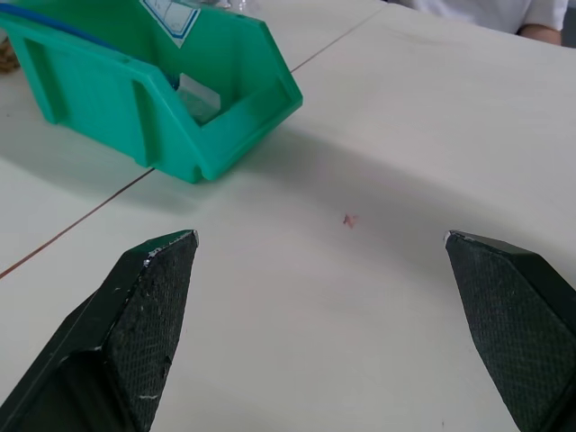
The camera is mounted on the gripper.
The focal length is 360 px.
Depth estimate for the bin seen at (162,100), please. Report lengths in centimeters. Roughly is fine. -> 19 cm
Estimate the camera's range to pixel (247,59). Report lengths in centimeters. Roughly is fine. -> 27 cm
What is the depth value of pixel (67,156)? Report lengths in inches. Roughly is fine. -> 10 in
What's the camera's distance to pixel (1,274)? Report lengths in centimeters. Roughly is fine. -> 18 cm
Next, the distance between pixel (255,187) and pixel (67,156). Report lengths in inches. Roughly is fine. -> 5 in
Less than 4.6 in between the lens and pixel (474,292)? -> yes
